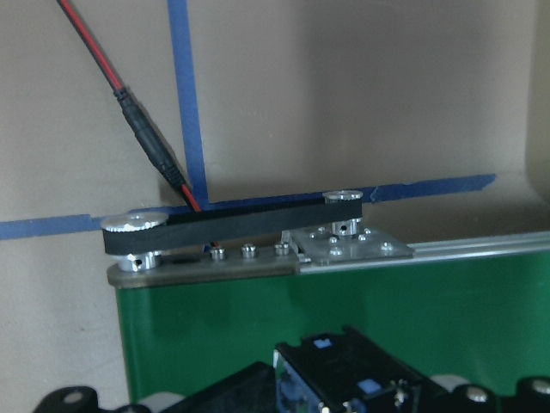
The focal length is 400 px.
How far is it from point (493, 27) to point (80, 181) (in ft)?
0.851

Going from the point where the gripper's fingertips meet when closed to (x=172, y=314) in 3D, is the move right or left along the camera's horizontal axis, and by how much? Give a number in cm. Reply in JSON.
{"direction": "left", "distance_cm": 5.7}

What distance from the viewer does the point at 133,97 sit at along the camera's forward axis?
0.218 metres

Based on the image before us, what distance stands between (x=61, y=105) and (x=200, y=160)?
0.079 metres

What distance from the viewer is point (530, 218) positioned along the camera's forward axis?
26.6 cm

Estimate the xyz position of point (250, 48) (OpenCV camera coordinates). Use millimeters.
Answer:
(-15, -89, 223)

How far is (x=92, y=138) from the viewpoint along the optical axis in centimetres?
22.0

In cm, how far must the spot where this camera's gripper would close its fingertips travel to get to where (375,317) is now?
4.0

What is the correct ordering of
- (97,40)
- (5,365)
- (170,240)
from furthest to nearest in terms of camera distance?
(5,365), (97,40), (170,240)

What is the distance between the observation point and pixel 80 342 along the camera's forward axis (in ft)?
0.785

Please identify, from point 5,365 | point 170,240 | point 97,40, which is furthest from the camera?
point 5,365

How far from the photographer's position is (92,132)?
0.219 m

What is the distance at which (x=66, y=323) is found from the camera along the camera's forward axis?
23.6cm

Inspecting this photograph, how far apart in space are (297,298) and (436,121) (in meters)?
0.147

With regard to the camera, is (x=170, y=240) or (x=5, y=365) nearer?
(x=170, y=240)

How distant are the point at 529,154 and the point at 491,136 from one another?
3.0cm

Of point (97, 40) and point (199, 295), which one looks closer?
point (199, 295)

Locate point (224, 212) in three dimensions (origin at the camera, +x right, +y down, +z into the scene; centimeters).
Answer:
(-2.4, 0.2, 18.5)

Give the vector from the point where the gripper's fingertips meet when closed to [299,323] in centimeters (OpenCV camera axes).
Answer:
(-0.3, -0.6, 1.6)

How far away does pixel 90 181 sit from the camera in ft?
0.733

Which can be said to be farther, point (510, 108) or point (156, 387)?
point (510, 108)

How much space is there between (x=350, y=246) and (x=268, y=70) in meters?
0.110

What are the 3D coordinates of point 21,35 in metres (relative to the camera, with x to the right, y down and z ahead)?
(-0.133, -0.090, 0.206)

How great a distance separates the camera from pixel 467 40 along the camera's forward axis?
23.9cm

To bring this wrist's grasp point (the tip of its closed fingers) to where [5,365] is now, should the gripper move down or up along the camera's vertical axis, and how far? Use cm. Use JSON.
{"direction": "down", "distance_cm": 3.6}

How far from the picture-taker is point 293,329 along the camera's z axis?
177 mm

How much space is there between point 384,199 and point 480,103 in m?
0.084
